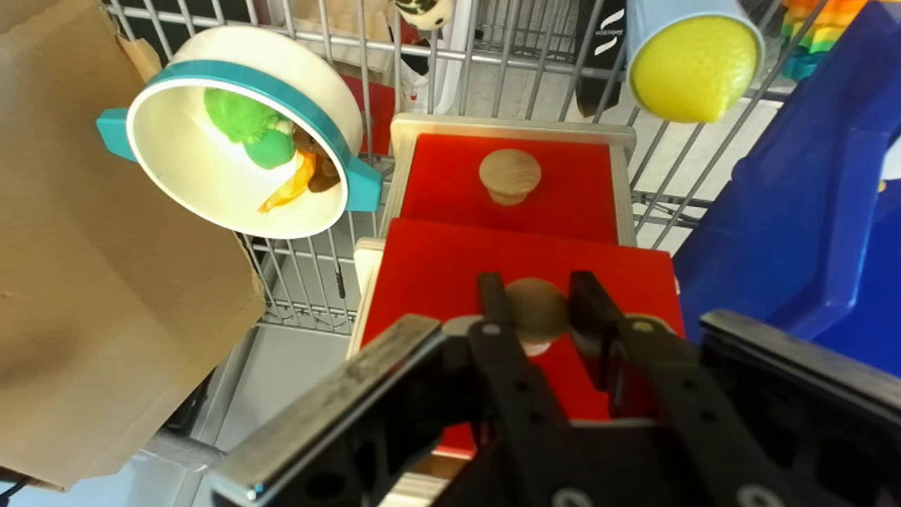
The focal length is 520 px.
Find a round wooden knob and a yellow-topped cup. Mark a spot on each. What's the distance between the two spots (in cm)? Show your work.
Round wooden knob: pixel (536, 313), depth ~ 16.2 cm
Yellow-topped cup: pixel (694, 67), depth ~ 18.7 cm
Gap in the image plane ~ 10.6 cm
Depth gap = 18.7 - 16.2 = 2.5 cm
Total distance = sqrt(gap in the image plane**2 + depth gap**2) = sqrt(10.6**2 + 2.5**2) = 10.9 cm
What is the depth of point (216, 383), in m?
1.040
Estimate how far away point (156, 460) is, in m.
0.924
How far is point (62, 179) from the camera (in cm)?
30.6
